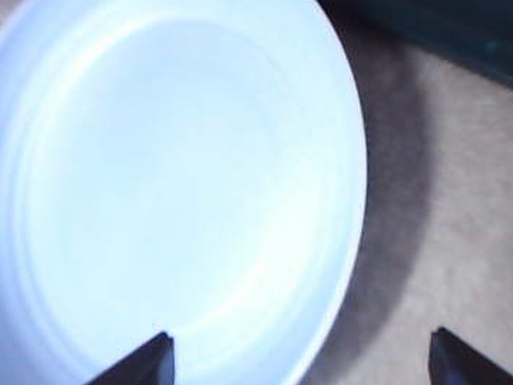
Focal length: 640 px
Projected onto the approach axis, the distance from the fingertips to the plate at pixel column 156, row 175 comes to 6 inches.
Measured against the claw, the plate lies left.
